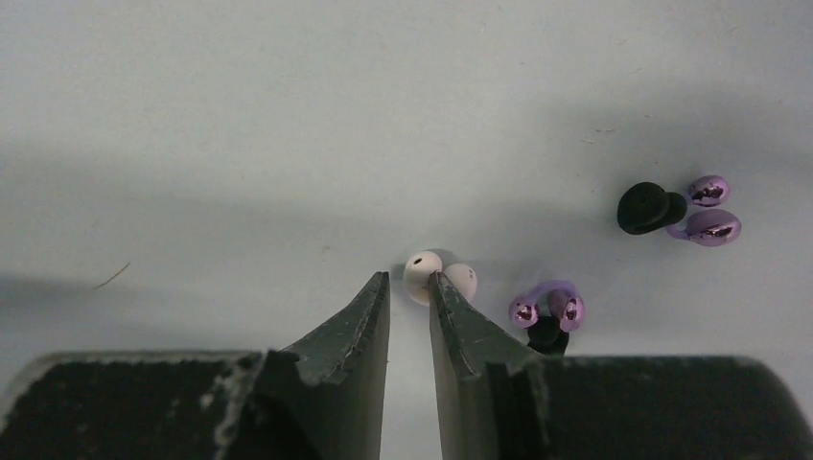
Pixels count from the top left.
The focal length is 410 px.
Question: Looking down the gripper's axis, how far ahead of the tips is the white earbud at (425, 264) (cm)?
Answer: 0.6 cm more.

Question: Looking down the gripper's axis, how far ahead of the tips is the black earbud at (653, 206) (cm)?
Answer: 2.5 cm more.

Question: Camera view: the black earbud at (653, 206) left or right of the gripper?
Answer: It's right for the black earbud at (653, 206).

Question: The white earbud at (425, 264), left or right of the fingertips, and how much (cm)?
Answer: It comes to 0.6 cm to the right.

